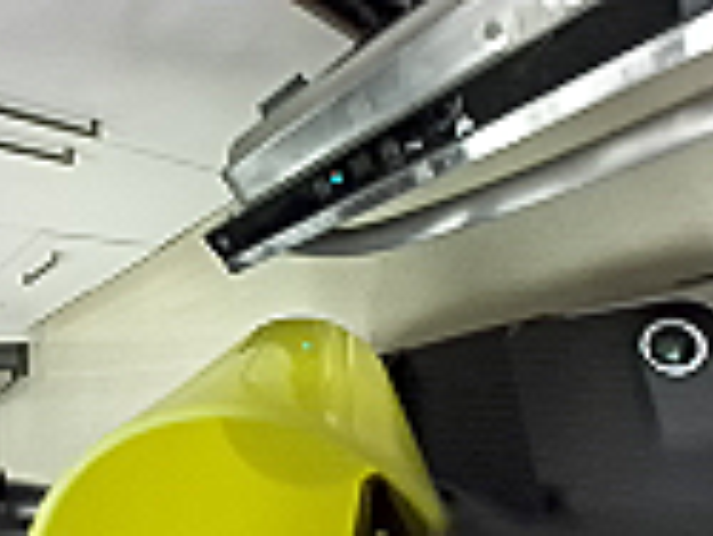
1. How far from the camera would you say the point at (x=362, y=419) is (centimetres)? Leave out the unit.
12
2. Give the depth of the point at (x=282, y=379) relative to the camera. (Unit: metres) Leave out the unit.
0.12
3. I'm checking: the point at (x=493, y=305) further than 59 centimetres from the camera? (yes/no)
yes
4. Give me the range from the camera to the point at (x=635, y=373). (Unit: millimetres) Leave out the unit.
563
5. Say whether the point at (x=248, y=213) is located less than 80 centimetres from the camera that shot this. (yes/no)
yes
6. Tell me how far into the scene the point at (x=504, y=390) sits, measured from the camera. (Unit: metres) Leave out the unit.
0.69
